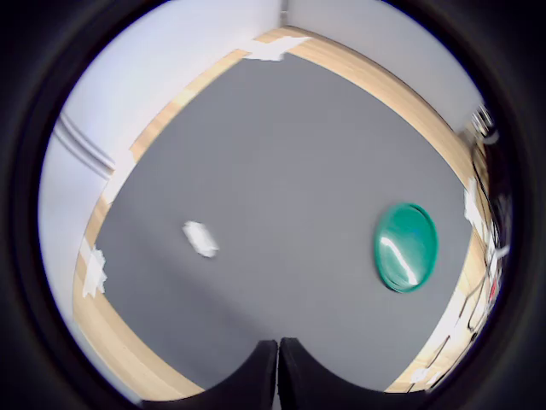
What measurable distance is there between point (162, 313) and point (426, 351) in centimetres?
31.6

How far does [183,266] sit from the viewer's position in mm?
192

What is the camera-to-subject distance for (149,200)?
0.668 ft

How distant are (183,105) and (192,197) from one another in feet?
0.38

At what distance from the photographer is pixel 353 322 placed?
0.18m

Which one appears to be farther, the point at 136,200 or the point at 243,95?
the point at 243,95

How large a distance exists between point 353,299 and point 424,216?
0.11m

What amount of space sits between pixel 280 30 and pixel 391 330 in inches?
17.65

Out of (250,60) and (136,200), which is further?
(250,60)

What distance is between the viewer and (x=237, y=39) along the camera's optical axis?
237 mm

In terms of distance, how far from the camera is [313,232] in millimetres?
200

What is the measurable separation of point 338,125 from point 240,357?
0.24m

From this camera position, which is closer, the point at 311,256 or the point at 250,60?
the point at 311,256

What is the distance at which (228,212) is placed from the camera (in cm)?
20.3

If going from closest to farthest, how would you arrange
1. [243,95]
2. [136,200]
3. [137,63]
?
[137,63], [136,200], [243,95]

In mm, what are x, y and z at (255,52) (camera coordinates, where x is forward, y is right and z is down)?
(251, -27, -218)

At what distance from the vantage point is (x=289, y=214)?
203mm

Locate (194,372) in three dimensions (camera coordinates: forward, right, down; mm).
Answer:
(166, -83, 164)

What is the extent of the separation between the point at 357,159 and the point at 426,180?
9.6 centimetres

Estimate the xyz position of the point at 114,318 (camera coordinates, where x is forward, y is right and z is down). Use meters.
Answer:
(0.173, -0.188, 0.124)

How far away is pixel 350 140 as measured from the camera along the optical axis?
0.22m

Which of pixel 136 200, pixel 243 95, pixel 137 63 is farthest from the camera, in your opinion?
pixel 243 95

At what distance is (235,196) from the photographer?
0.21 meters
